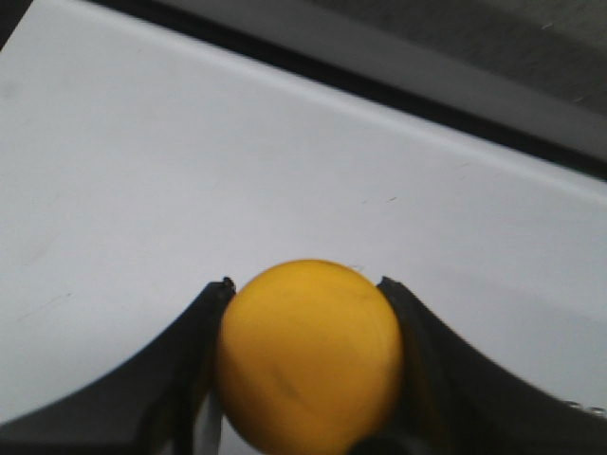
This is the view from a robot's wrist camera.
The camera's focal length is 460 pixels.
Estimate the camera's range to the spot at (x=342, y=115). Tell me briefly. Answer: The spot at (x=342, y=115) sits about 299 mm away.
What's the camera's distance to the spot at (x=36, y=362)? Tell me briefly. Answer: Somewhere near 212 mm.
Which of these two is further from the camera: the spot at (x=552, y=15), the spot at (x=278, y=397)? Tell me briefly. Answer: I think the spot at (x=552, y=15).
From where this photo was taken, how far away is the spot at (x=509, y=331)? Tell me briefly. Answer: About 272 mm from the camera.
